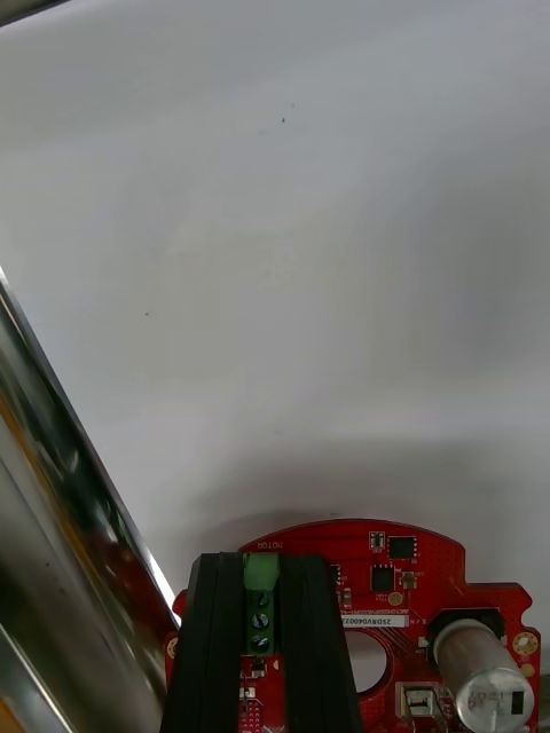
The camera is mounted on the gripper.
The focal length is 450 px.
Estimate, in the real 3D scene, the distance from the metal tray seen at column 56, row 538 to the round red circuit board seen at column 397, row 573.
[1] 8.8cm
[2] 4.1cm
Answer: [1]
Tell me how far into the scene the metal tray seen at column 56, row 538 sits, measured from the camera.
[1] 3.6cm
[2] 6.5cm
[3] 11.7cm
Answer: [3]
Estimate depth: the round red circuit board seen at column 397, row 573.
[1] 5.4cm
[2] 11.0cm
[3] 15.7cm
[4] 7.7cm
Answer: [2]
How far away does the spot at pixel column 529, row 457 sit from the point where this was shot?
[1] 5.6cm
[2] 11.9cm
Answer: [2]
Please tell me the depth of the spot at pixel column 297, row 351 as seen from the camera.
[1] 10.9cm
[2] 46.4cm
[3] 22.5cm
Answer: [1]
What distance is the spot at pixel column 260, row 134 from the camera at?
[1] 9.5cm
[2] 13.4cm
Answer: [1]
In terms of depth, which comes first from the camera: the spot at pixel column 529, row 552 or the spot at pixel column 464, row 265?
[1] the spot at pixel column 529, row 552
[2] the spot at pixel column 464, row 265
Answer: [2]
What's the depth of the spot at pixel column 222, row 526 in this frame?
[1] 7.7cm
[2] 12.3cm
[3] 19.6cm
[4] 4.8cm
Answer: [2]
